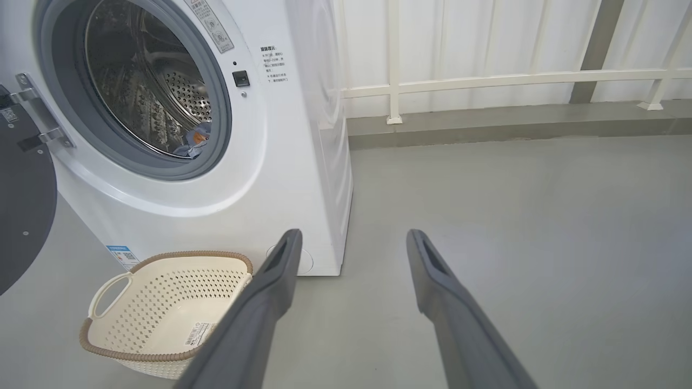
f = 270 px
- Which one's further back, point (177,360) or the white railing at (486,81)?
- the white railing at (486,81)
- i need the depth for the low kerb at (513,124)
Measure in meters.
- 1.140 m
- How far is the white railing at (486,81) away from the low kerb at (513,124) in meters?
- 0.216 m
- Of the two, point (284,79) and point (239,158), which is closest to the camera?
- point (284,79)
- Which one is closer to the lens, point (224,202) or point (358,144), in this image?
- point (224,202)
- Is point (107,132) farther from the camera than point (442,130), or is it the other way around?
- point (442,130)
